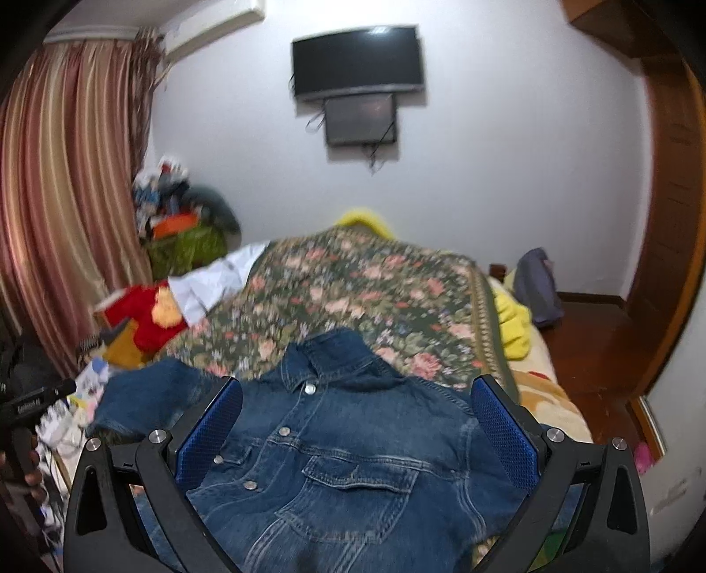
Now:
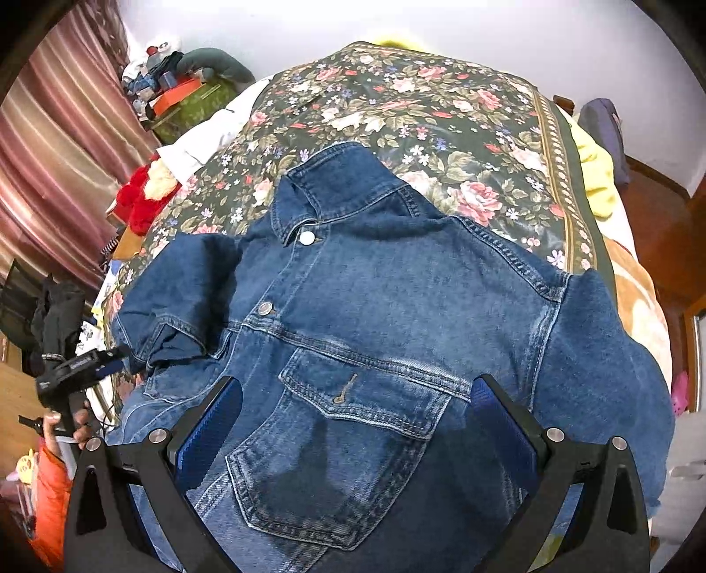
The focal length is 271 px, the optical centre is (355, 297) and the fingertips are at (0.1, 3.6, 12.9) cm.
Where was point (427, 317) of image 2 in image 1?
[398, 433]
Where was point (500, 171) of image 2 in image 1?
[440, 344]
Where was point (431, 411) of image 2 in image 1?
[408, 479]
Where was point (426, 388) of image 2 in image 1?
[403, 468]
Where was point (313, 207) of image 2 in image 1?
[315, 368]
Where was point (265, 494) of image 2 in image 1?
[312, 526]
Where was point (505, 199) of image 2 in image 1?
[443, 362]
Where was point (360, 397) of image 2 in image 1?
[363, 475]
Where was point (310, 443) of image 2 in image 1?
[334, 503]
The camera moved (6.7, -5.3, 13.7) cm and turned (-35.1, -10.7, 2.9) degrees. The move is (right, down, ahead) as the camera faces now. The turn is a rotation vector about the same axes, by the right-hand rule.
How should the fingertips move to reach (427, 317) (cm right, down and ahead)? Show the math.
Match in image 1: (398, 433)
Lens distortion: too large to triangulate
Depth: about 20.7 cm
Right of the camera: about 5.7 cm
Down from the camera: about 1.6 cm
Offset = (right, down, depth) - fingertips = (5.7, 1.6, 20.7) - (0.1, 3.6, 12.9) = (5.6, -2.0, 7.8) cm
Would closing now pinch that exact spot? no
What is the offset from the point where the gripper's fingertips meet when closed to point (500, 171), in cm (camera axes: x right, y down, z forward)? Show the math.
Match in image 1: (440, 344)
Lens distortion: too large to triangulate
Depth: about 24.4 cm
Right of the camera: about 16.1 cm
Down from the camera: about -13.9 cm
Offset = (right, down, depth) - fingertips = (16.1, -13.9, 24.4) - (0.1, 3.6, 12.9) = (16.0, -17.5, 11.5) cm
Would closing now pinch that exact spot? no
